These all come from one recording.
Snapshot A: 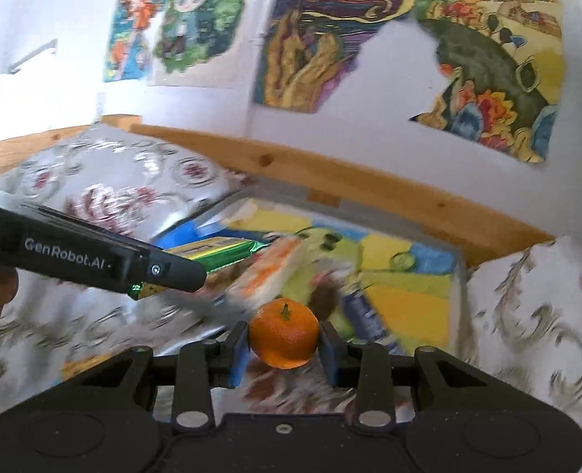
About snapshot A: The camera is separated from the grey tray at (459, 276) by 35.4 centimeters.
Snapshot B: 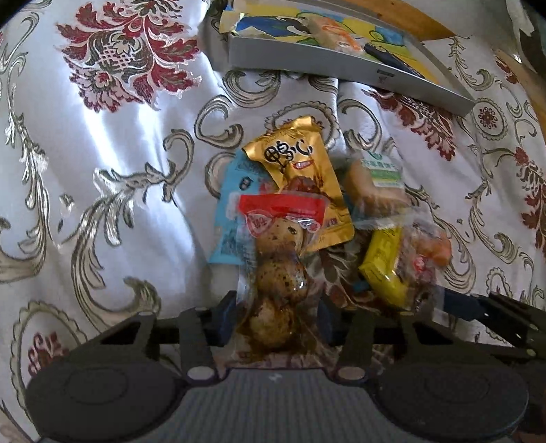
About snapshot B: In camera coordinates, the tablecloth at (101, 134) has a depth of 13.8 centimeters.
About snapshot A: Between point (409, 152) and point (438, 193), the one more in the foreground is point (438, 193).
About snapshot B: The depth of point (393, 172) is 17.9 centimeters.
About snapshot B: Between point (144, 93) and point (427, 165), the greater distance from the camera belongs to point (427, 165).
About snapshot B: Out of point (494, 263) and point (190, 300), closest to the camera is point (190, 300).
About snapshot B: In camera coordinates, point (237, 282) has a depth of 15.5 centimeters.
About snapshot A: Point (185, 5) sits 54.3 centimeters from the camera.
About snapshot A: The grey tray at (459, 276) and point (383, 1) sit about 45.3 centimeters from each other.
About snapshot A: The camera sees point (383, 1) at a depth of 39.7 centimeters.
